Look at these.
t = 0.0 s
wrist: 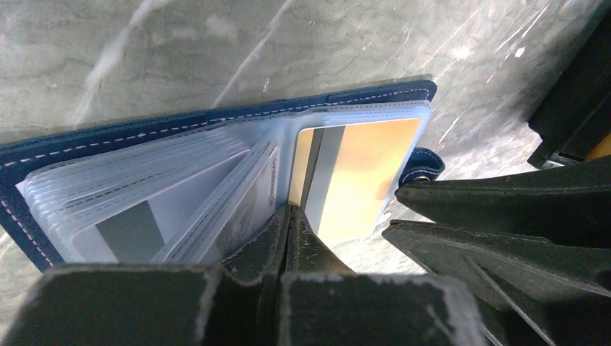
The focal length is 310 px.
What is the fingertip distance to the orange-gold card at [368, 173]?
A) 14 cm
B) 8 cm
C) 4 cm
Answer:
C) 4 cm
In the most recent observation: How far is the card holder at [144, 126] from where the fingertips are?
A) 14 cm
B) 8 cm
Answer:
B) 8 cm
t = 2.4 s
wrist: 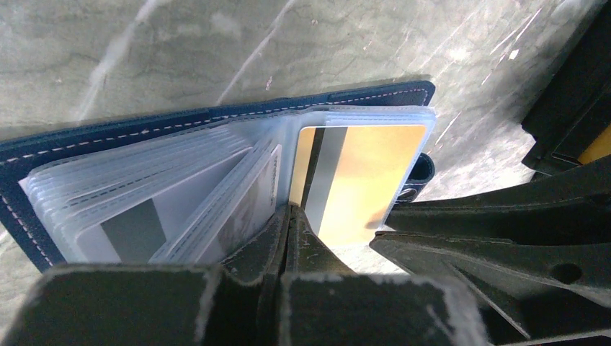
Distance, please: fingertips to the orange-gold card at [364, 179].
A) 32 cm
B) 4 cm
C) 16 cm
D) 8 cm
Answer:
B) 4 cm
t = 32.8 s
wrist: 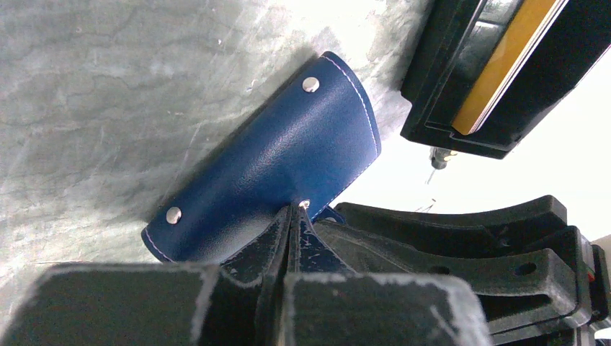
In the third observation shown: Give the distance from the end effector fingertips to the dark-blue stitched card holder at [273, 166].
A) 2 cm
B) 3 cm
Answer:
B) 3 cm
